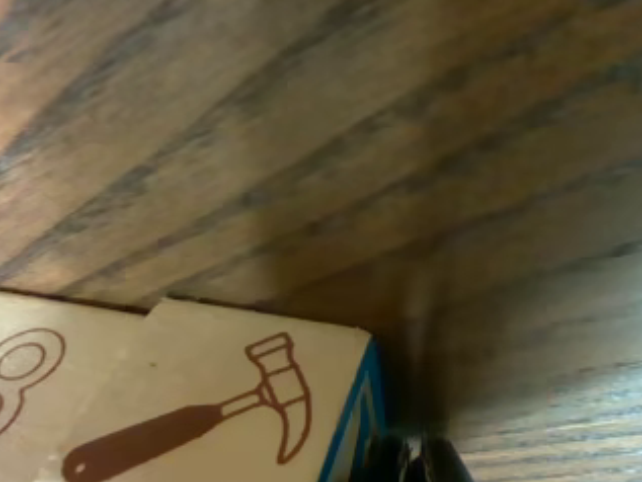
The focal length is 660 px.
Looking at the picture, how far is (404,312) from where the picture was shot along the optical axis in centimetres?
8.0

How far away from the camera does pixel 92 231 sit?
0.090m

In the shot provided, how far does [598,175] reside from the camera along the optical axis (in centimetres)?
5.8

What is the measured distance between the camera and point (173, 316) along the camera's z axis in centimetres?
9.1

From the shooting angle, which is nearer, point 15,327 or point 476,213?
point 476,213

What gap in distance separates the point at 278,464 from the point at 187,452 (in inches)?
0.43

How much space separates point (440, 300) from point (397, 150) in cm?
2.1

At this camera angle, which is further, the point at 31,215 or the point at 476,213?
the point at 31,215

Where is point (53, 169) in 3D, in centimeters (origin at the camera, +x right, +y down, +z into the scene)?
(-3.2, -0.9, 8.4)

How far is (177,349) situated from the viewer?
87 mm

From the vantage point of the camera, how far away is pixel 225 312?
0.089 metres

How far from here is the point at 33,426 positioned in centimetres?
8.7

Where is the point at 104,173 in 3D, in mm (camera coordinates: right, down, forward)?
(-25, -8, 81)

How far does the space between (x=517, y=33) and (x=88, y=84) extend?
0.149 ft

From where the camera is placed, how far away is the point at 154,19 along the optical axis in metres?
0.065

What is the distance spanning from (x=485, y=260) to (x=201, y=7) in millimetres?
38

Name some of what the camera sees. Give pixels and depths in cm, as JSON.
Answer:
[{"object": "hammer block", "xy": [207, 406], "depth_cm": 8.0}]
